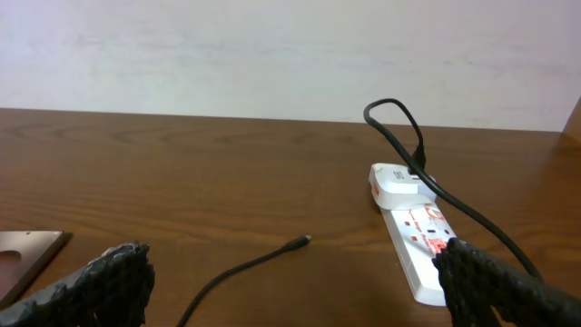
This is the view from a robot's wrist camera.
1. Does the photo show a connector? Answer yes or no.
yes
2. Give the depth of the pale wall seen at (x=273, y=54) relative to the camera. In cm, please. Leave out the unit.
54.7
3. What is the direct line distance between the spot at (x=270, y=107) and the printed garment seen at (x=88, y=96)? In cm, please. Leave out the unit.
not visible
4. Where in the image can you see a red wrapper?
not in view
5. If I'm looking through this camera, how far away is the spot at (x=510, y=262)? In cm, please. Leave out the unit.
30.0
6. I want to know how far the spot at (x=290, y=206) is from the camera. In cm, please. Leave out the unit.
37.1
